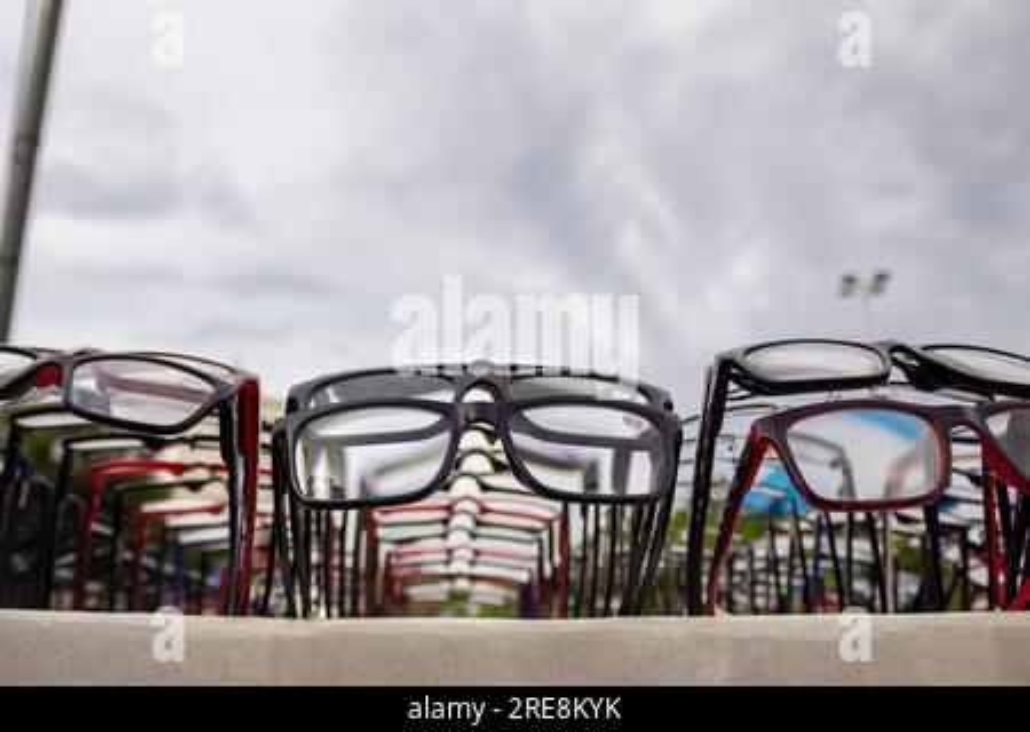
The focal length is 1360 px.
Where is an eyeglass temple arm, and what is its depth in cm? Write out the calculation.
Position in the image: (733, 513)
Opposite edges: (708, 614), (754, 438)
Size in pixels = √((754 - 708)² + (614 - 438)²) = 182 px
Physical size ≈ 6.2 cm
Depth = focal length × physical size / size in pixels = 1360 × 6.2 / 182 = 46.3 cm
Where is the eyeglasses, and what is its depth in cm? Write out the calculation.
Position in the image: (436, 412)
Opposite edges: (275, 431), (678, 435)
Size in pixels = √((678 - 275)² + (435 - 431)²) = 403 px
Physical size ≈ 14.3 cm
Depth = focal length × physical size / size in pixels = 1360 × 14.3 / 403 = 48.3 cm
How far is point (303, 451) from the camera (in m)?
0.46
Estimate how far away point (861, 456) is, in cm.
49.9
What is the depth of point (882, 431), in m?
0.49
